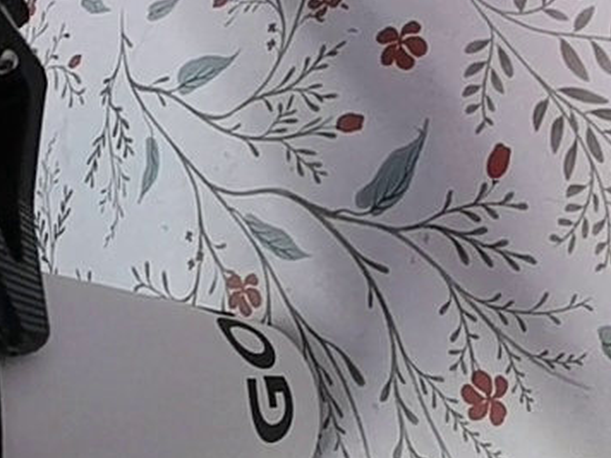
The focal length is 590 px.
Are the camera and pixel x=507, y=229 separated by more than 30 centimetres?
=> No
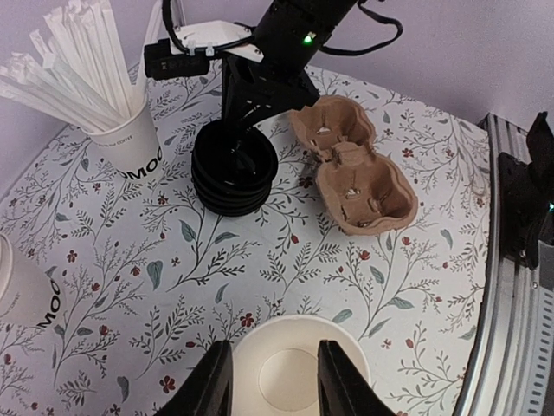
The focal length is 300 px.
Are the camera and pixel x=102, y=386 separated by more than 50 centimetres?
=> No
